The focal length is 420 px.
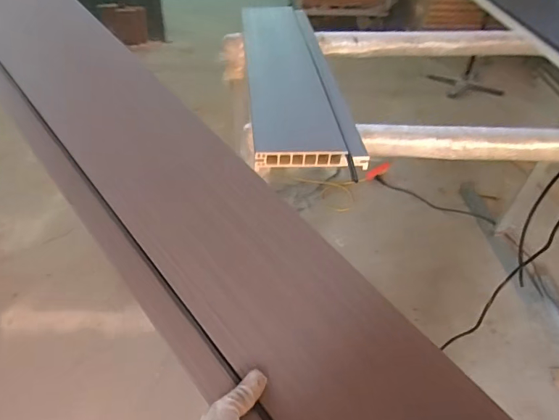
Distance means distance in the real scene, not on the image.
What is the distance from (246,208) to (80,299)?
1.328 meters

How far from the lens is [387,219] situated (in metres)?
1.915

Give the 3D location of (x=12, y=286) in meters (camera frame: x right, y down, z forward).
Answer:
(-1.114, 0.318, 1.634)

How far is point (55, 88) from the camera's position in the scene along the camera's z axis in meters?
0.643

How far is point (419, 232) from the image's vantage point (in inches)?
71.22

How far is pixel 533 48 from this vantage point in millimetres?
1327

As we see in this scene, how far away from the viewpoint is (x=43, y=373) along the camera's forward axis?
54.12 inches

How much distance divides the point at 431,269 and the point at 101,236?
1.509 m

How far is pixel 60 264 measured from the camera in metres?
1.710

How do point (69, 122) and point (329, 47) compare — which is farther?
point (329, 47)

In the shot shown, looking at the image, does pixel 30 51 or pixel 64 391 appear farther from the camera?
pixel 64 391

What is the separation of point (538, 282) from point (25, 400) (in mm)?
1981

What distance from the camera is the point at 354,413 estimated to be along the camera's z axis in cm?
40.8

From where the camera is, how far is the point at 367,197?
212.6cm

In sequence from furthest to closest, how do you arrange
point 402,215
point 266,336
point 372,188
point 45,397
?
point 372,188
point 402,215
point 45,397
point 266,336

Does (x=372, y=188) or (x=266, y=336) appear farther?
(x=372, y=188)

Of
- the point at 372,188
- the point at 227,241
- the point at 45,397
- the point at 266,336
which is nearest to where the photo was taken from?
the point at 266,336

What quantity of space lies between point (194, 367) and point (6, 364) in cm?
134.8

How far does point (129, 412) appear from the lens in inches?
51.03

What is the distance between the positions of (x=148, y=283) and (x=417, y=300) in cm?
147.7

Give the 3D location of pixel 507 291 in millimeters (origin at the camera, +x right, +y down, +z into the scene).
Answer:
(871, 317, 1664)

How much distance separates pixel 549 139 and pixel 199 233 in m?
0.806

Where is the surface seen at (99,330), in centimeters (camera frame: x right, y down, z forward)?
(-67.0, 44.9, 147.4)
